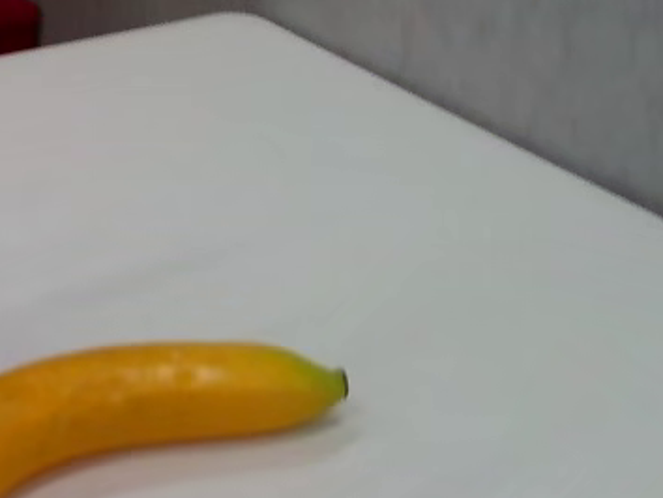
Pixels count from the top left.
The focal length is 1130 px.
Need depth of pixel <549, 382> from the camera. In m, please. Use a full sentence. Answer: The estimated depth of pixel <549, 382> from the camera is 0.515 m.
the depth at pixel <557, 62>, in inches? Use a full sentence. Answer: From the viewpoint of this photo, pixel <557, 62> is 27.9 in away.
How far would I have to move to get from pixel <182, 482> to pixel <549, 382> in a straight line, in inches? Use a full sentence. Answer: The Euclidean distance from pixel <182, 482> to pixel <549, 382> measures 7.0 in.
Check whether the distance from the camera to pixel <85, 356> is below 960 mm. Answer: Yes.
